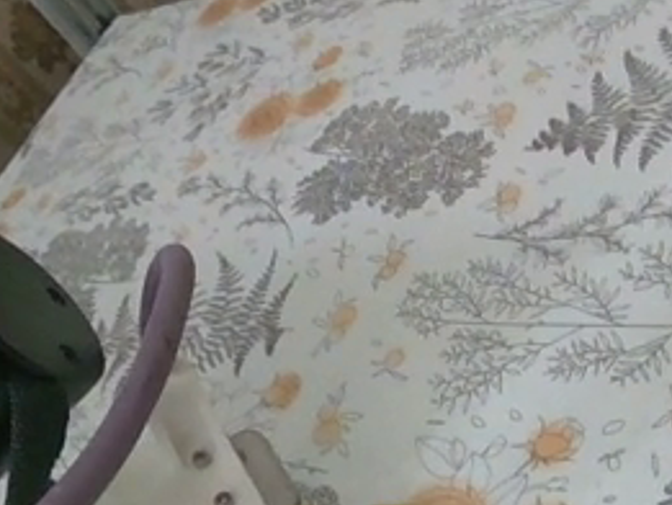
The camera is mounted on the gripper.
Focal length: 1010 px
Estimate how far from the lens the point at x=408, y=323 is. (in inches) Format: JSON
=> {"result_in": 17.7}
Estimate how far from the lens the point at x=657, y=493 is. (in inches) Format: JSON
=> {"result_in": 13.4}
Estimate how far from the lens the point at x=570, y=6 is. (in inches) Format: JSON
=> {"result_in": 20.9}
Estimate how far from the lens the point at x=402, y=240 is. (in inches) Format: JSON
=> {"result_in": 19.1}
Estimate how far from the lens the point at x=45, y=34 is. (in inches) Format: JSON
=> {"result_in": 36.2}
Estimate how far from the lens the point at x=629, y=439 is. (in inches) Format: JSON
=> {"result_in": 14.0}
